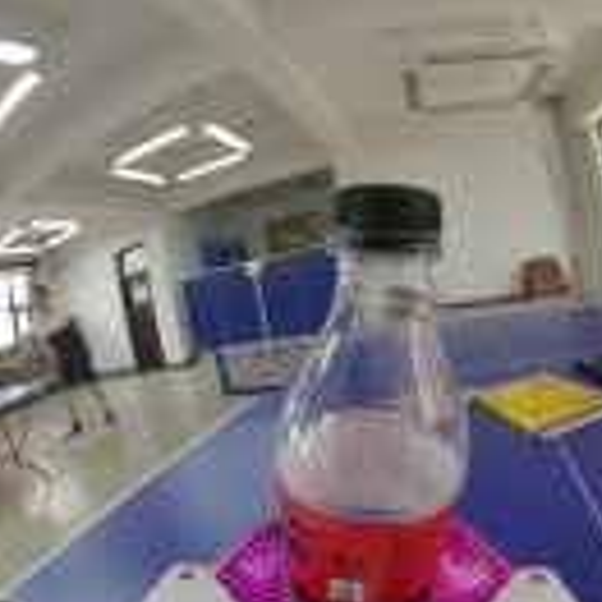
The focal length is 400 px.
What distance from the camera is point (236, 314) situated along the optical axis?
7173mm

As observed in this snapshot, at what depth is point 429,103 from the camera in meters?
5.57

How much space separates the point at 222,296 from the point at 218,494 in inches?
265.66

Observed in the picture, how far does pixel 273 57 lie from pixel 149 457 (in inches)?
138.38

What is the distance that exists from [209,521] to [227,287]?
677.8cm

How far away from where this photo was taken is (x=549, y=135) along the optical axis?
17.423ft

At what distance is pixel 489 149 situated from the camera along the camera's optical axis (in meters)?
5.65

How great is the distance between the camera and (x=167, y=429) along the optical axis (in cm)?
384.3

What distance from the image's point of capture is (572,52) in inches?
135.24

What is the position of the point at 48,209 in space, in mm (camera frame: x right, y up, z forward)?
(-3932, 1538, 5110)

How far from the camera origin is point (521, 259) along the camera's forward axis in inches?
222.48

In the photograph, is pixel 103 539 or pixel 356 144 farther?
pixel 356 144

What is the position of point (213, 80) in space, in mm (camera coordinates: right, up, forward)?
(-1096, 2578, 4072)

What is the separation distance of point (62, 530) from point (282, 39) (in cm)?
383.9

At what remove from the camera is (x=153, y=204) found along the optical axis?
753.4 centimetres

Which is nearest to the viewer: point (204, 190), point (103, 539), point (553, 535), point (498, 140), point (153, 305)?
point (553, 535)

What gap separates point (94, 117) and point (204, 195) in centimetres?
419.9

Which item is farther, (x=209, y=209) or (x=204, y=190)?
(x=209, y=209)

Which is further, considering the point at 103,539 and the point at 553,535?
the point at 103,539

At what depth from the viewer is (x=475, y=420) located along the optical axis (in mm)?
686

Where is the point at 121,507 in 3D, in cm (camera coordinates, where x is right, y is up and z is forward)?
(-33.8, -35.0, 59.8)

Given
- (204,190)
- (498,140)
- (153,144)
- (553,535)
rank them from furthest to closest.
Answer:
(204,190) > (498,140) > (153,144) > (553,535)

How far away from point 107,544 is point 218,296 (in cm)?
690.1
